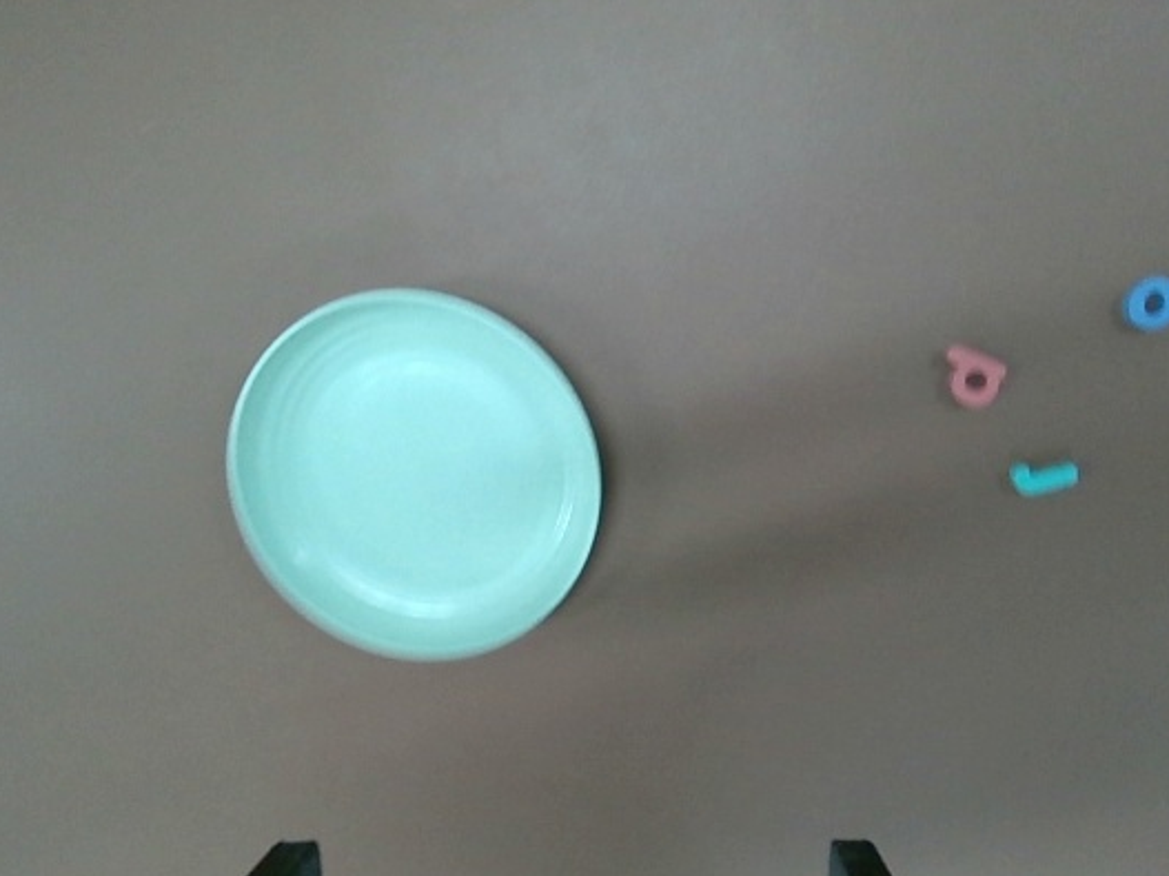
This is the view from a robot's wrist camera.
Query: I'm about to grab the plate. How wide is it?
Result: 197mm
